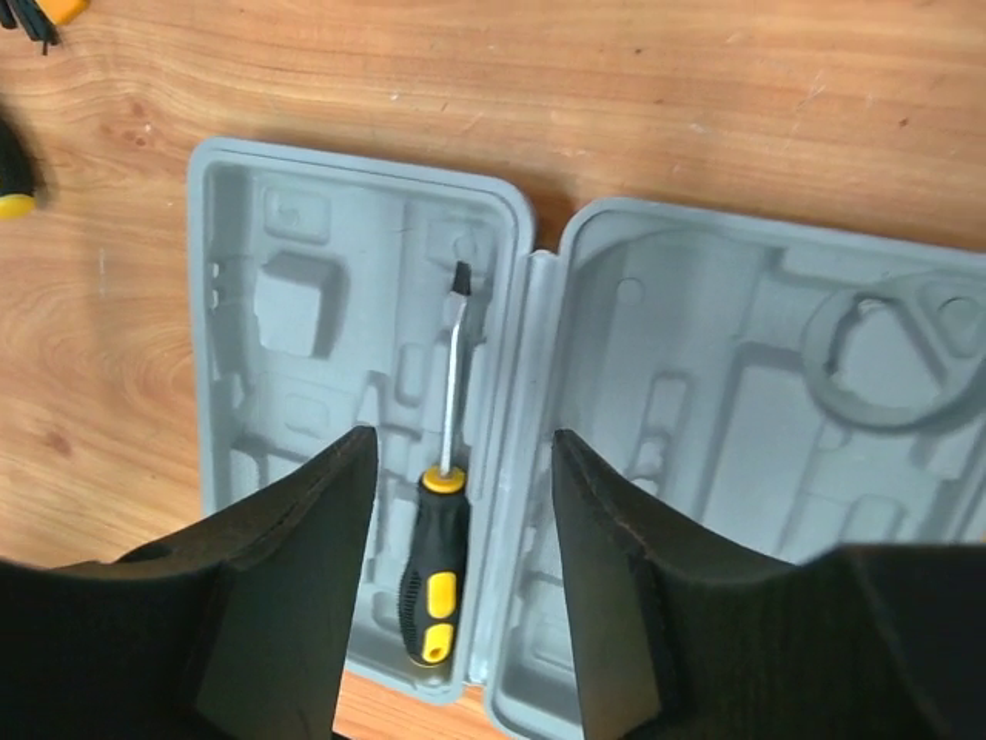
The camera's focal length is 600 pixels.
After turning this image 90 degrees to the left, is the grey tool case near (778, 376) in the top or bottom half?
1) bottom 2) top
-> 2
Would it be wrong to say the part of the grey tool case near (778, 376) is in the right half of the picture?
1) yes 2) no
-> 2
